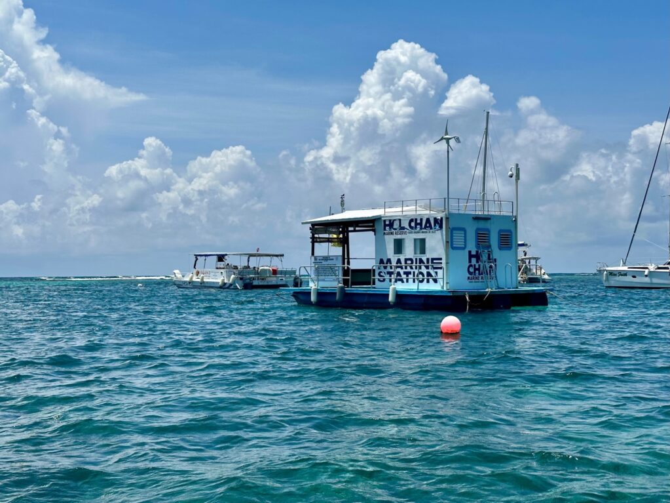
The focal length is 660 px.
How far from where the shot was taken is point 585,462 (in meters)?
8.63

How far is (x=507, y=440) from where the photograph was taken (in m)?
9.57

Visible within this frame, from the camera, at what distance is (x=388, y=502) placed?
7359mm

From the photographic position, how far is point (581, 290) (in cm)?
7230

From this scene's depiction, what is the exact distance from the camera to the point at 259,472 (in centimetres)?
838

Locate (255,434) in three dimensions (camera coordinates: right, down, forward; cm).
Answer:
(-122, 282, 1016)

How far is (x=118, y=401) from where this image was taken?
41.9ft

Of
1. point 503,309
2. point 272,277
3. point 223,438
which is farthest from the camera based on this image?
point 272,277

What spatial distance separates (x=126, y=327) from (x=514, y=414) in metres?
22.0

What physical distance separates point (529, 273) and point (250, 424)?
239ft

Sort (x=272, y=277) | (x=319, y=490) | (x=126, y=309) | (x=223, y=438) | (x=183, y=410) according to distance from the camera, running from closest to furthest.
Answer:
(x=319, y=490), (x=223, y=438), (x=183, y=410), (x=126, y=309), (x=272, y=277)

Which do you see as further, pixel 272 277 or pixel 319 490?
pixel 272 277

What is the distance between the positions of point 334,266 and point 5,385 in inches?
843

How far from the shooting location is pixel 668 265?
6573cm

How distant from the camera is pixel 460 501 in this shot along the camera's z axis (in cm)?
741

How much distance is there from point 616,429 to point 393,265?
21.9 meters

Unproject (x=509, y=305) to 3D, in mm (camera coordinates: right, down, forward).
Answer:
(8243, 2543, 31215)

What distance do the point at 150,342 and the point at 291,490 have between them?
1610 cm

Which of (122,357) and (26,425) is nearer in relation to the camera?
(26,425)

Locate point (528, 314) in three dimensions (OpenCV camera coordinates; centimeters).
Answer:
(899, 292, 3059)

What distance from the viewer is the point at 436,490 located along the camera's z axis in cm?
769

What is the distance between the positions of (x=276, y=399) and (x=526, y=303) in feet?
73.4

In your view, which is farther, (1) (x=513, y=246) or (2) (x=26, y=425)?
(1) (x=513, y=246)
